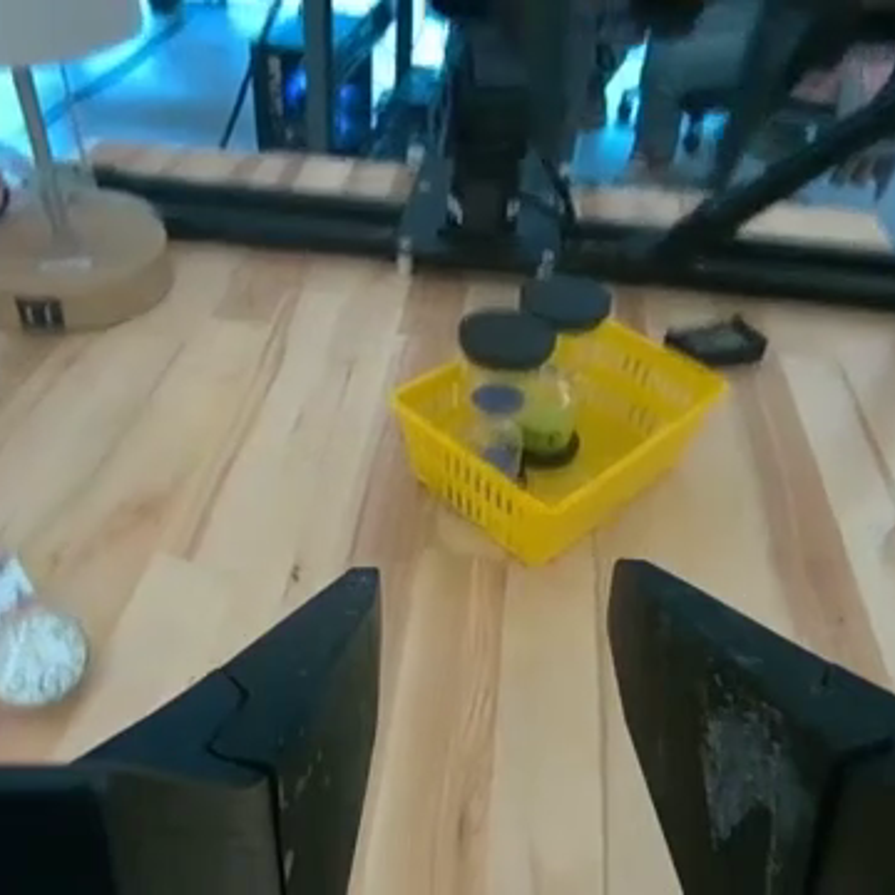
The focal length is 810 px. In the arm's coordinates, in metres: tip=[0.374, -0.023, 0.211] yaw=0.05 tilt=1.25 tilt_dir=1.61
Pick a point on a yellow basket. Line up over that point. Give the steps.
Yellow basket: pixel (650, 394)
Spot straight below the gripper: below the picture
Error right in the picture ≈ 0.123 m
Error up in the picture ≈ 0.311 m
Picture right, in the arm's axes = (cos(yaw), sin(yaw)) = (cos(0.05), sin(0.05)) = (0.999, 0.050)
Picture up, in the arm's axes = (-sin(yaw), cos(yaw)) = (-0.050, 0.999)
Move = error right × picture right + error up × picture up = 0.123 × (0.999, 0.050) + 0.311 × (-0.050, 0.999) = (0.107, 0.317) m
New position = tip + move = (0.374, -0.023) + (0.107, 0.317) = (0.481, 0.294) m
Length of the move = √(0.107² + 0.317²) = 0.335 m
Lined up before moving (within 0.02 m)? 0.335 ≥ 0.02, so no
